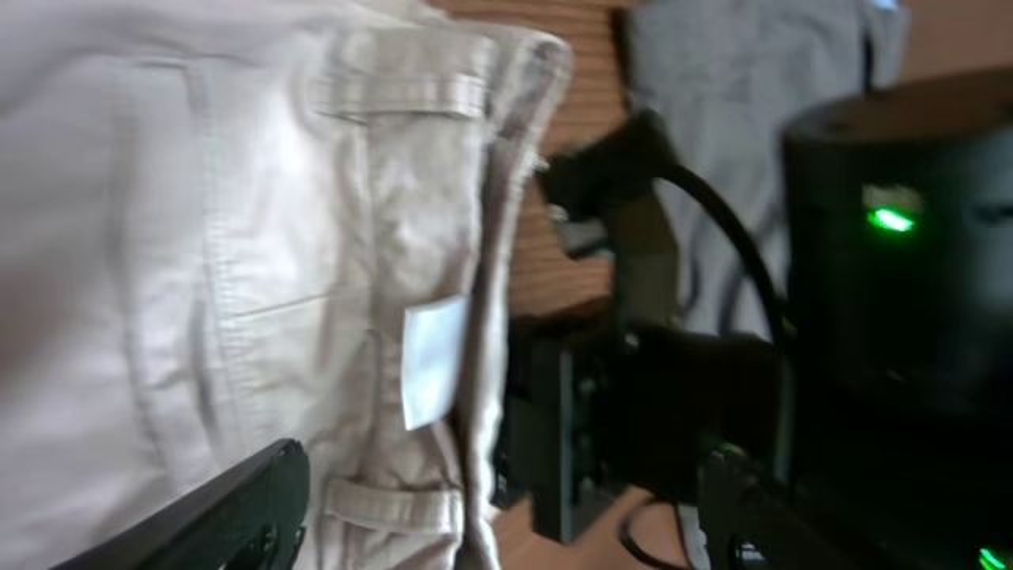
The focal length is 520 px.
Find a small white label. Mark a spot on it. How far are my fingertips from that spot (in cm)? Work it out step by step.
Where the fingertips would meet: pixel (503, 468), depth: about 9.5 cm
Small white label: pixel (434, 363), depth: about 19.6 cm
Ahead = object depth - fingertip depth = 19.6 - 9.5 = 10.1 cm
Right of the fingertips: about -2.7 cm
Down from the fingertips: about -0.5 cm
Total distance = sqrt(ahead^2 + right^2 + down^2) = sqrt(10.1^2 + (-2.7)^2 + (-0.5)^2) = 10.5 cm
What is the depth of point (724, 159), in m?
0.39
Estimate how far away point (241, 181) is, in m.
0.19
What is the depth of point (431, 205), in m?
0.21
